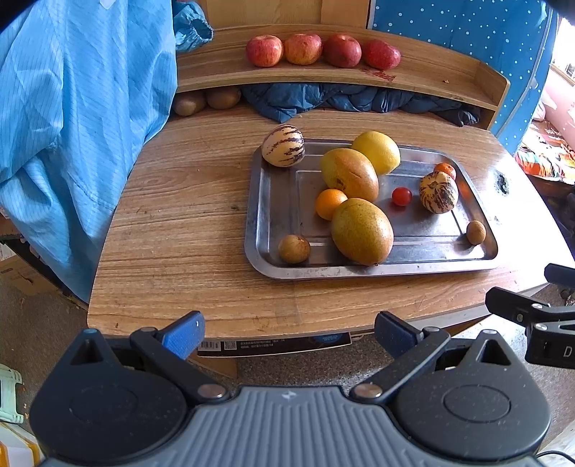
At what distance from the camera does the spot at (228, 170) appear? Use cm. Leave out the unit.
32.3
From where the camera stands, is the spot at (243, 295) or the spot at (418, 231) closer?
spot at (243, 295)
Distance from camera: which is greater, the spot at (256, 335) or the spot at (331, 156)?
spot at (331, 156)
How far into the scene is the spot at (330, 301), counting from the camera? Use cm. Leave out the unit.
23.6
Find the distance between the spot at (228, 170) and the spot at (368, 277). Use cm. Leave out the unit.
21.4
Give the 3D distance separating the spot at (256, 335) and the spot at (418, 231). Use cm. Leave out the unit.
20.8
